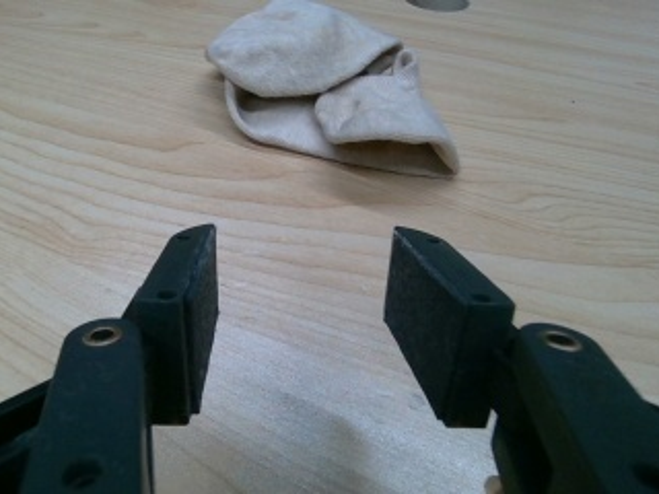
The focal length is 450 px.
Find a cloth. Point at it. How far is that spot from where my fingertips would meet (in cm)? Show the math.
Where the fingertips would meet: at (302, 272), depth ≈ 11.2 cm
Cloth: at (324, 97), depth ≈ 21.3 cm
Forward = object depth - fingertip depth = 21.3 - 11.2 = 10.1 cm
Right of the fingertips ≈ 1.8 cm
Down from the fingertips ≈ -7.7 cm
Total distance = sqrt(forward^2 + right^2 + down^2) = sqrt(10.1^2 + 1.8^2 + (-7.7)^2) = 12.8 cm
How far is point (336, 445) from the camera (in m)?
0.120
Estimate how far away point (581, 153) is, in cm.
21.1
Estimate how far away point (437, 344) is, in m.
0.079
